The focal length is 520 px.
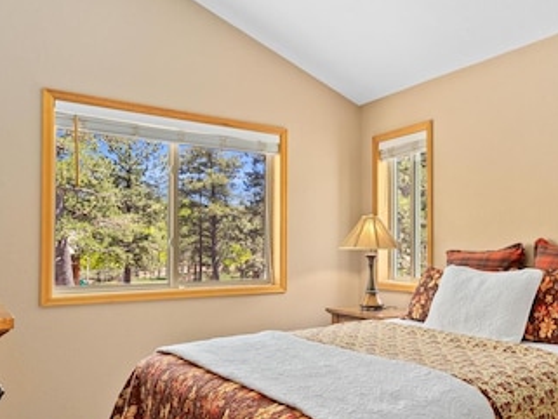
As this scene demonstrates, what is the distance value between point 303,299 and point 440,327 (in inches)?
64.2

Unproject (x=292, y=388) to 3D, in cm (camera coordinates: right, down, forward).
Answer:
(5, 56, 162)

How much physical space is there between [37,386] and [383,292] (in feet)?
7.74

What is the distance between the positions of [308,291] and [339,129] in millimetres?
1349

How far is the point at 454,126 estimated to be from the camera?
11.5 ft

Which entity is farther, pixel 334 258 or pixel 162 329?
pixel 334 258

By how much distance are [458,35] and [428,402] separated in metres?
2.47

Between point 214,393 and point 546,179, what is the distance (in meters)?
2.20

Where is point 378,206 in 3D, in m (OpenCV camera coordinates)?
(0.82, -0.03, 4.22)

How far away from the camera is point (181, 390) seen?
1898 mm

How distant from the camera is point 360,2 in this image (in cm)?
323

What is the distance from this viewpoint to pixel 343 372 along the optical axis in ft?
5.77

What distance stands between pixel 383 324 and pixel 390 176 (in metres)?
1.74

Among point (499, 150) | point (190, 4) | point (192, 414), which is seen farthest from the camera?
point (190, 4)

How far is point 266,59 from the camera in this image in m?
4.06

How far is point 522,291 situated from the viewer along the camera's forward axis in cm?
238

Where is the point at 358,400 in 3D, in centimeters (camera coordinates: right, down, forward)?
(23, 56, 147)

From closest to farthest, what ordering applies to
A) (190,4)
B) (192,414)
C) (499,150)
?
1. (192,414)
2. (499,150)
3. (190,4)

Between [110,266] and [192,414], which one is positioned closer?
[192,414]

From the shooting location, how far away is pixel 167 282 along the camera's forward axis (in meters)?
3.75

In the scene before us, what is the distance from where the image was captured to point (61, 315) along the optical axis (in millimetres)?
3326

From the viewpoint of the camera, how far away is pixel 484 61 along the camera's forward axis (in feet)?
10.8

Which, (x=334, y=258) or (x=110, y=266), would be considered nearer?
(x=110, y=266)
